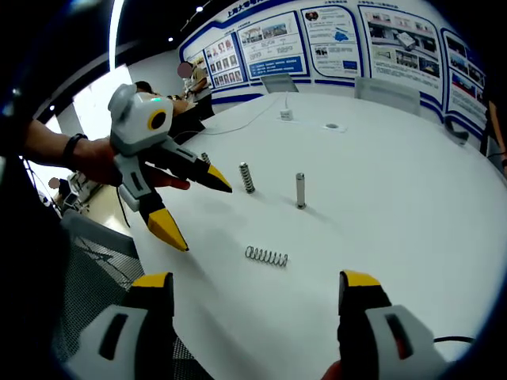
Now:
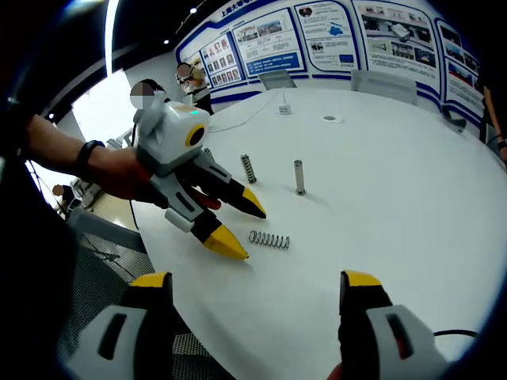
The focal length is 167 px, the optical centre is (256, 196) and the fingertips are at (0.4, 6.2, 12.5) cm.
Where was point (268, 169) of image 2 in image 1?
[268, 179]
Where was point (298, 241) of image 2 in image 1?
[296, 257]
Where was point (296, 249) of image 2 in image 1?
[294, 266]
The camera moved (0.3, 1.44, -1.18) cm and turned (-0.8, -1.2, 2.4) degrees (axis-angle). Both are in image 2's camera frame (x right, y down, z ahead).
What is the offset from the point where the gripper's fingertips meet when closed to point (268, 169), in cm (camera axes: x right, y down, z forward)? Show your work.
Match in image 1: (268, 179)
Lens distortion: small
Corrected for the turn = (268, 179) rotated by (0.8, 1.2, -2.4) degrees = (271, 176)
Parallax in y = 176 - 169 = 7 px, too small to triangulate
Depth by eye ≈ 33.2 cm
Right of the camera ≈ 2.3 cm
Down from the camera ≈ -5.5 cm
Offset = (right, down, depth) - fingertips = (2.3, -5.5, 33.2) - (0.4, 6.2, 12.5) = (1.9, -11.7, 20.7) cm
If I closed now, would that point be between the fingertips? no
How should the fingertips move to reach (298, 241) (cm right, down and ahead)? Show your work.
Match in image 1: (296, 257)
Lens distortion: too large to triangulate
Depth by eye ≈ 20.3 cm
Right of the camera ≈ 5.3 cm
Down from the camera ≈ 5.7 cm
Offset = (right, down, depth) - fingertips = (5.3, 5.7, 20.3) - (0.4, 6.2, 12.5) = (4.9, -0.5, 7.8) cm
If I closed now, would that point be between the fingertips? no
